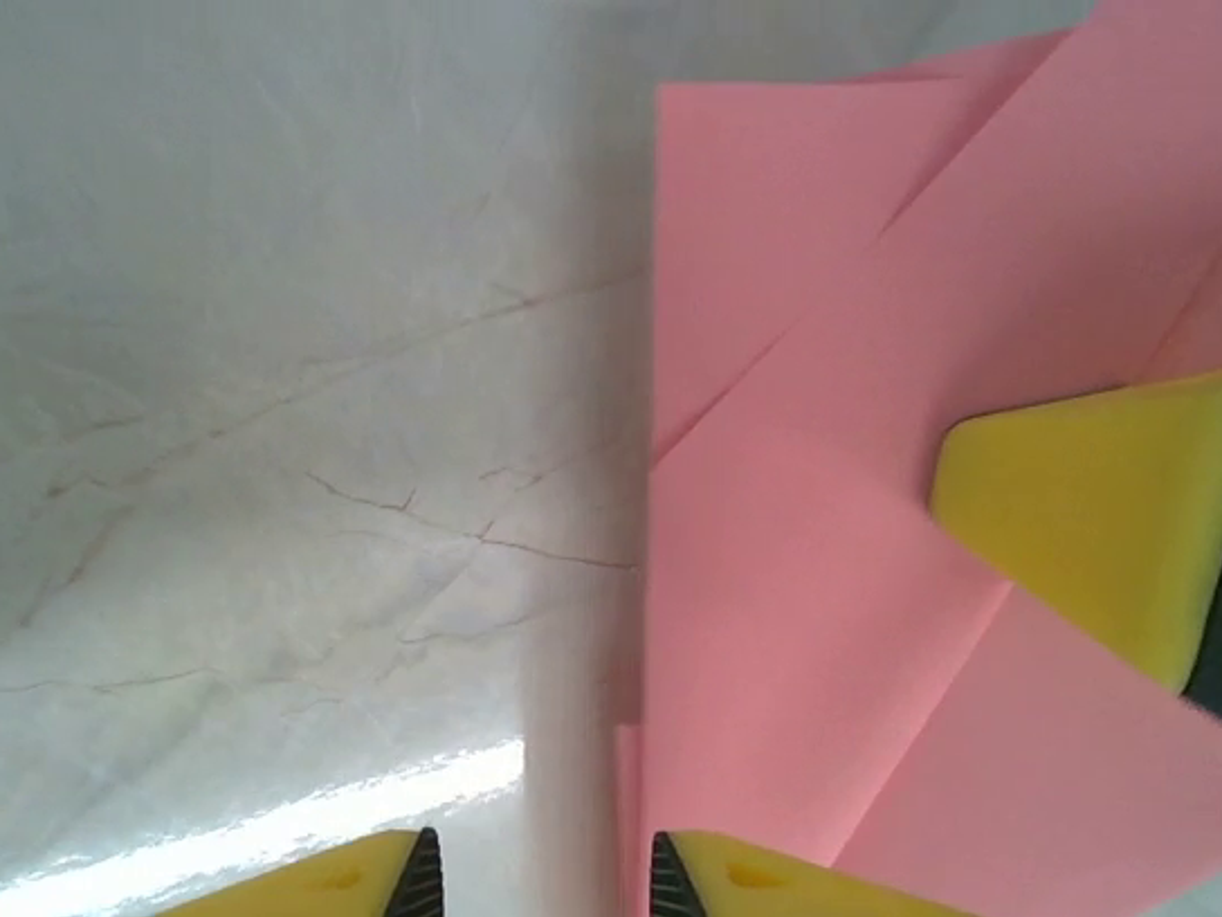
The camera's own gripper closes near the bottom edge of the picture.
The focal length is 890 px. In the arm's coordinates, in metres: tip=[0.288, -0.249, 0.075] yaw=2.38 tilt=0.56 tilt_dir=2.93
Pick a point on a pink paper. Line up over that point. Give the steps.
Pink paper: at (821, 452)
Going straight down, the gripper lands at: (368, 702)
Offset right in the image ≈ 0.078 m
Offset up in the image ≈ 0.038 m
Image right, in the arm's axes = (cos(yaw), sin(yaw)) = (cos(2.38), sin(2.38)) = (-0.724, 0.690)
Image up, in the arm's axes = (-sin(yaw), cos(yaw)) = (-0.690, -0.724)
Move = offset right × image right + offset up × image up = 0.078 × (-0.724, 0.690) + 0.038 × (-0.690, -0.724) = (-0.083, 0.026) m
Goal = tip + move = (0.288, -0.249) + (-0.083, 0.026) = (0.205, -0.223) m
Length of the move = √((-0.083)² + 0.026²) = 0.087 m
Lined up before the move (within 0.02 m)? 0.087 ≥ 0.02, so no
